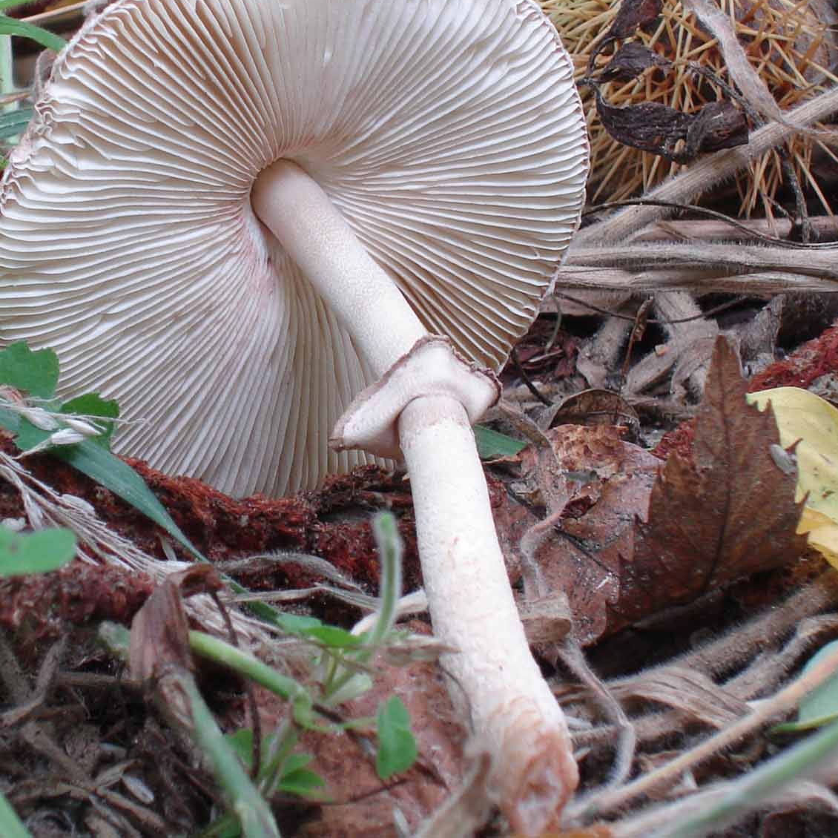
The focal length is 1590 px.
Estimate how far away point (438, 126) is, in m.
0.24
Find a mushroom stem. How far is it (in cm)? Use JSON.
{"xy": [438, 512], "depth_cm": 19.8}
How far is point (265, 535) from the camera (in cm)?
21.3
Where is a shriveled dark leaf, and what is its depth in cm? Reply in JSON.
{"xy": [661, 510], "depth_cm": 19.2}
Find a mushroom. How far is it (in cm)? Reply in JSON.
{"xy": [311, 246], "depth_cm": 23.5}
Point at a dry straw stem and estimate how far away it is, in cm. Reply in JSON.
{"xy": [733, 268], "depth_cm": 26.0}
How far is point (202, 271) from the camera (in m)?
0.25
